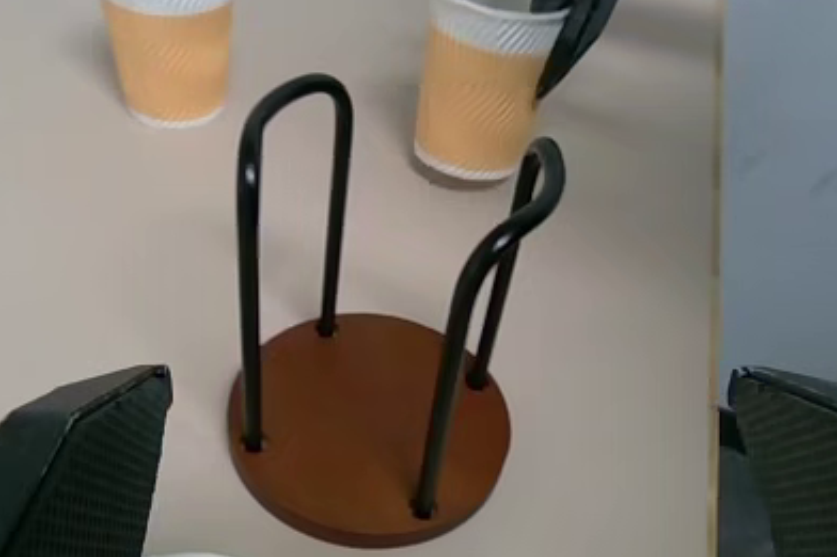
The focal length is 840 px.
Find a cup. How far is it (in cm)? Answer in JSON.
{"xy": [182, 33], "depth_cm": 40.4}
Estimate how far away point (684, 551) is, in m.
0.29
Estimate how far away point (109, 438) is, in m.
0.08
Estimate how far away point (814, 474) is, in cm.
8.6
